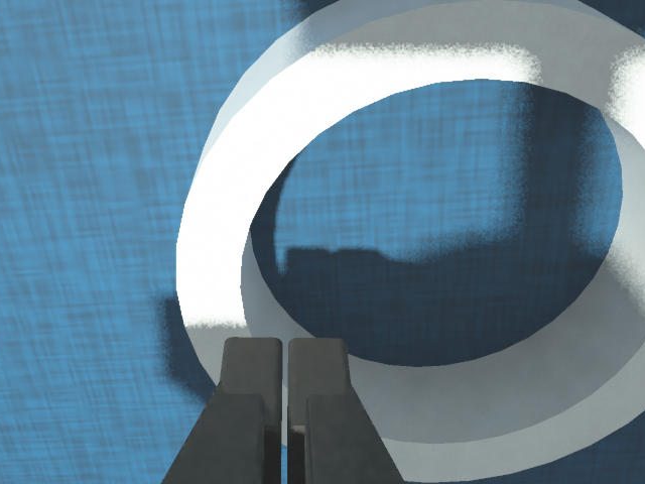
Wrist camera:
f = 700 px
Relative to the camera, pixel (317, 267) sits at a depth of 0.151 m.
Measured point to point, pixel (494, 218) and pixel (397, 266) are 0.022 m apart.
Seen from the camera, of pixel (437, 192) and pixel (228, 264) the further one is pixel (437, 192).
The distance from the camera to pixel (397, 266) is 0.151 m.
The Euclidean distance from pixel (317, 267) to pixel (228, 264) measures 0.033 m.
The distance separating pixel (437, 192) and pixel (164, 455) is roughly 0.098 m.
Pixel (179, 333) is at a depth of 0.159 m.
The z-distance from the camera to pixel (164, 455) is 0.178 m.
